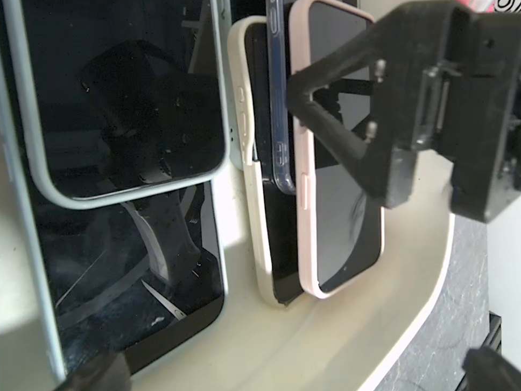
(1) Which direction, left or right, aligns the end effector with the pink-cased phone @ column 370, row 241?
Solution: Relative to the gripper, the pink-cased phone @ column 370, row 241 is on the right.
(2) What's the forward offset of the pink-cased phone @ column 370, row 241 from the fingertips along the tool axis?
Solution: Only counting the approach direction, the pink-cased phone @ column 370, row 241 is forward of the fingertip plane by 11.9 cm.
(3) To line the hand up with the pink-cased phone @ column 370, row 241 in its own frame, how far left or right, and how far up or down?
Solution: The alignment correction needed for the pink-cased phone @ column 370, row 241 in gripper coordinates is 4.8 cm to the right and 5.8 cm down.
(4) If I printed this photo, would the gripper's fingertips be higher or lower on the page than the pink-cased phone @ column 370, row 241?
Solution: The gripper's fingertips are lower in the photo.
